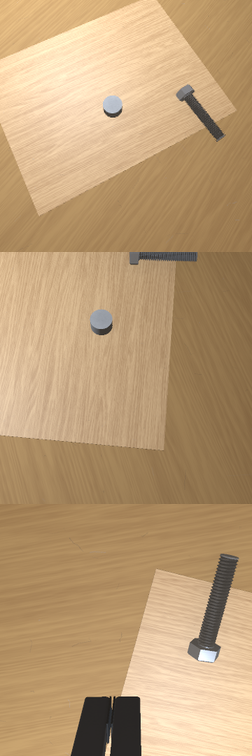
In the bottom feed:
The distance between the lens and pixel [100, 681] is forty centimetres.
The distance between the lens and pixel [51, 568] is thirty-five centimetres.
The distance between the lens and the bolt @ [214, 612] is thirty-four centimetres.
The distance between the lens and pixel [81, 654] is thirty-nine centimetres.
The distance between the lens and pixel [34, 728] is forty-three centimetres.
The distance between the lens and pixel [167, 751] is forty-four centimetres.
The depth of pixel [62, 696] is forty-one centimetres.
The camera is separated from pixel [246, 682] by forty centimetres.
